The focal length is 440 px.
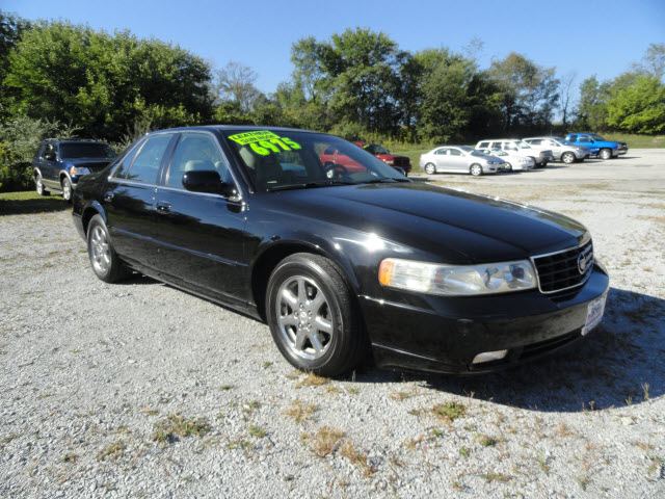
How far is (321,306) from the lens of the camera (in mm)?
2592

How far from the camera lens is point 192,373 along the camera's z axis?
2.80m

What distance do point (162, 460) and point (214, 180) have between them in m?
1.76

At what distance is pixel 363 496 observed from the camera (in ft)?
5.83

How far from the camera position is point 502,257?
7.32ft

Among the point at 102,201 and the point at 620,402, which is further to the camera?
the point at 102,201

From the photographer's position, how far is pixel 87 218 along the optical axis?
16.1 feet

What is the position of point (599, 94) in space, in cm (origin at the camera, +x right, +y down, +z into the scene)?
(3886, -2265, 6475)

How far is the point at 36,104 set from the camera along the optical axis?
23.7 m

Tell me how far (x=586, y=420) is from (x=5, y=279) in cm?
564

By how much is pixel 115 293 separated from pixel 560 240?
3925 mm

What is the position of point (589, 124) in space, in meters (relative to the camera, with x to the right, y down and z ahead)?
(34.89, -16.99, 60.25)

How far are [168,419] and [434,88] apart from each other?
51.7 m

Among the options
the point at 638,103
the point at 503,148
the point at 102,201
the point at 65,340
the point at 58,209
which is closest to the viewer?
the point at 65,340

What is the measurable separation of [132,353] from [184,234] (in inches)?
36.5

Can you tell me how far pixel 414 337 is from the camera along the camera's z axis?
2.24 metres

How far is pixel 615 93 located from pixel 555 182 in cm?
5440

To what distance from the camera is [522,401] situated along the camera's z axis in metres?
2.44

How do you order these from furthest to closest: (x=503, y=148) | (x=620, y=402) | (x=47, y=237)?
(x=503, y=148), (x=47, y=237), (x=620, y=402)

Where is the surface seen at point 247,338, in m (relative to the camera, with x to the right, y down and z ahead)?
(-0.63, 0.66, 3.31)

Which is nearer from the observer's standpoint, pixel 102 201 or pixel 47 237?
pixel 102 201

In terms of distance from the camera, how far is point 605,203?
1072 cm
